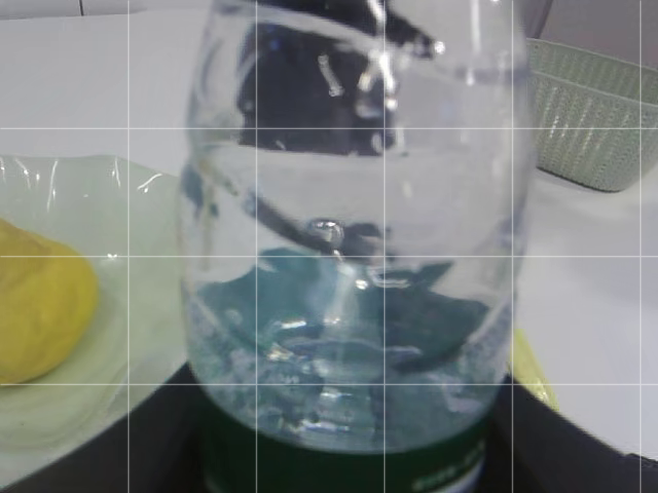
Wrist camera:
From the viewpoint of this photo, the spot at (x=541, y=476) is 6.4 centimeters away.
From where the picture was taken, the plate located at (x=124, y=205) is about 32.5 centimeters away.
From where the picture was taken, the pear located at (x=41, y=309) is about 22.8 centimeters away.
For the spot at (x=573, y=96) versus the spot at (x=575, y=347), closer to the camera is the spot at (x=575, y=347).
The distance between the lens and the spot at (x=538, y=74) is 48.2 centimeters.
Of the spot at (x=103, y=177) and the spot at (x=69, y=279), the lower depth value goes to the spot at (x=69, y=279).
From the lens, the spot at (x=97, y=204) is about 32.6 centimeters away.
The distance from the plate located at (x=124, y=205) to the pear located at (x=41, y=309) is 11.0 centimeters.
